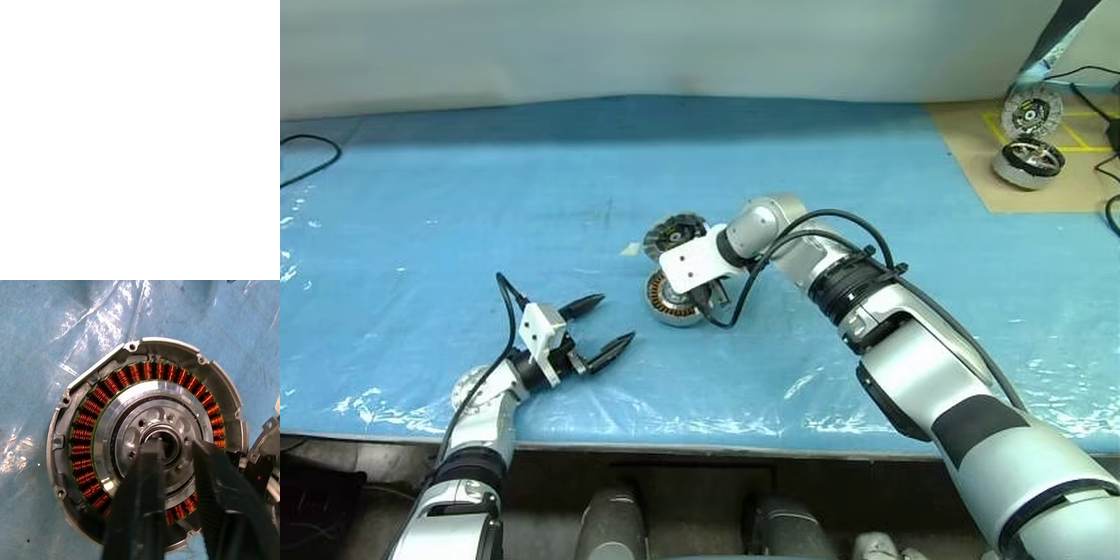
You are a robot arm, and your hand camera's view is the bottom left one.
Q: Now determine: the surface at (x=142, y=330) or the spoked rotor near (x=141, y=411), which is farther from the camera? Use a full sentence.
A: As for the surface at (x=142, y=330) and the spoked rotor near (x=141, y=411), the farther away is the surface at (x=142, y=330).
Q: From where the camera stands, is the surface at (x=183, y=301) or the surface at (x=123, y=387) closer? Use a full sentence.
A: Of the surface at (x=183, y=301) and the surface at (x=123, y=387), the lower depth value goes to the surface at (x=123, y=387).
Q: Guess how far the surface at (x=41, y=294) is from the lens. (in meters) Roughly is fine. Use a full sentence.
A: The surface at (x=41, y=294) appears at a camera distance of 0.11 m.
